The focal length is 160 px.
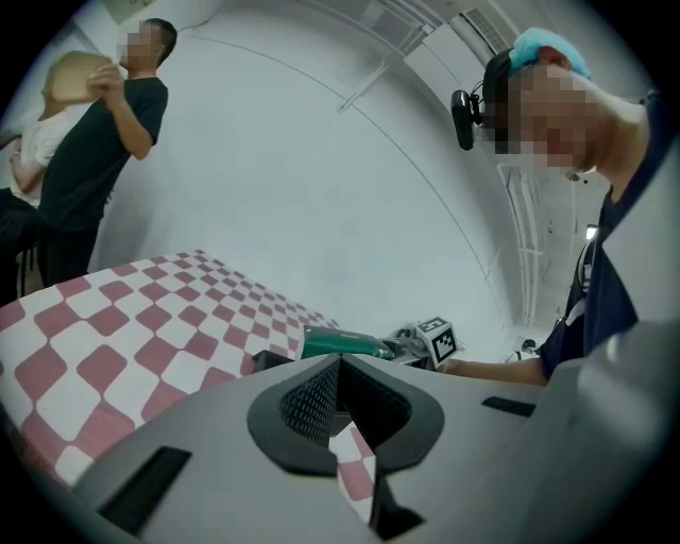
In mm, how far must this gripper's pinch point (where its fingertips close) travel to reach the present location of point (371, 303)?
1134

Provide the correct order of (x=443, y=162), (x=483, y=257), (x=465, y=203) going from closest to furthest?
(x=443, y=162), (x=465, y=203), (x=483, y=257)

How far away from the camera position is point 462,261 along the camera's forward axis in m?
1.504

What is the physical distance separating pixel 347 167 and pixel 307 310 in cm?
96.3

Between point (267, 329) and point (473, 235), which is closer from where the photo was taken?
point (267, 329)

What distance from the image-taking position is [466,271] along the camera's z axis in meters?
1.567

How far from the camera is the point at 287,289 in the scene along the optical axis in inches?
38.40

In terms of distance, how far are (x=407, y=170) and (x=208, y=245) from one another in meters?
1.460

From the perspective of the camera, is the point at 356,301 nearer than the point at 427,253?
Yes

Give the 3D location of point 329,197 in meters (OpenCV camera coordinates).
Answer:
(-0.061, -0.470, 0.940)

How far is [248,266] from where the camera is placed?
2.849 feet

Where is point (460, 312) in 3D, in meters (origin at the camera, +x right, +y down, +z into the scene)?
(1.512, 0.505, 1.700)

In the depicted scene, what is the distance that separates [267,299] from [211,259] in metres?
0.394

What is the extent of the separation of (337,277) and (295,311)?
0.358 metres

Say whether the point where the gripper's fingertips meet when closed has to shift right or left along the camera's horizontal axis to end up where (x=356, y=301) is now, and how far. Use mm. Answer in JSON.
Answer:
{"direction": "right", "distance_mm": 115}

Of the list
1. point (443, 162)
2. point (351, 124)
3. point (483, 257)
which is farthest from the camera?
point (483, 257)

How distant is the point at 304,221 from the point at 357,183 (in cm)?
43.7

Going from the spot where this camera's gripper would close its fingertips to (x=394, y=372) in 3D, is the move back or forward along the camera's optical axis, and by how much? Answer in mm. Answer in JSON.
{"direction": "back", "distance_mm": 36}

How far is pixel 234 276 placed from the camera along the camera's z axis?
2.506 ft

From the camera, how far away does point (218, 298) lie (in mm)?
504

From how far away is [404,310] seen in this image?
1.339m

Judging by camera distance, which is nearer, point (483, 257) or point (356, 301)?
point (356, 301)

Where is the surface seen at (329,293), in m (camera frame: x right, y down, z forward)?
(-0.066, 0.144, 1.075)

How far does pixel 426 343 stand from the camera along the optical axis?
0.842ft

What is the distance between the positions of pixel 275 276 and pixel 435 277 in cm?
136.9

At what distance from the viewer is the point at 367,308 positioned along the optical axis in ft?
3.945

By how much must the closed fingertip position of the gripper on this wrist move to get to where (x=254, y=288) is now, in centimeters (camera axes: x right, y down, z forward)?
(-46.3, 3.1, 68.7)
